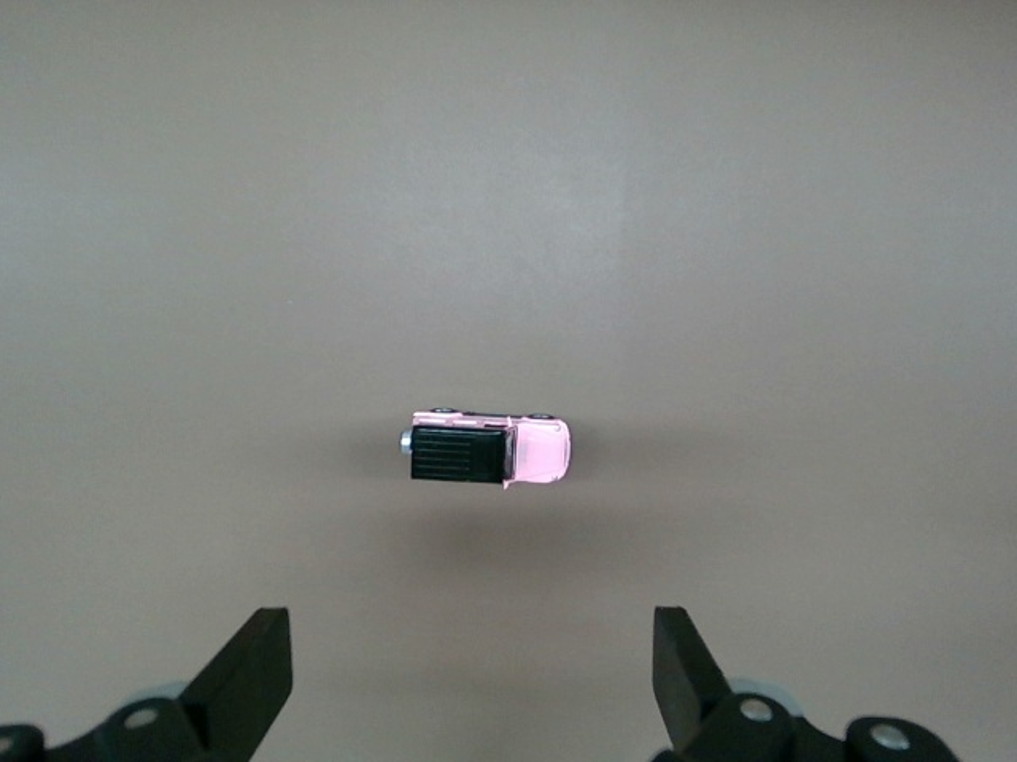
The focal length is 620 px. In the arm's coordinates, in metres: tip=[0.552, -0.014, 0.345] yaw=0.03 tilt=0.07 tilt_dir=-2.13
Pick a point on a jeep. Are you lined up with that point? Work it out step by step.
Jeep: at (485, 453)
Going straight down, the gripper lands at: (517, 402)
Gap right in the image ≈ -0.024 m
Gap up in the image ≈ -0.032 m
Image right, in the arm's axes = (cos(yaw), sin(yaw)) = (cos(0.03), sin(0.03)) = (1.000, 0.030)
Image up, in the arm's axes = (-sin(yaw), cos(yaw)) = (-0.030, 1.000)
Move = gap right · image right + gap up · image up = -0.024 · (1.000, 0.030) + (-0.032) · (-0.030, 1.000) = (-0.023, -0.033) m
Target = tip + move = (0.552, -0.014) + (-0.023, -0.033) = (0.529, -0.047) m
Length of the move = √((-0.023)² + (-0.033)²) = 0.040 m
Lined up (within 0.02 m)? 0.040 ≥ 0.02, so no
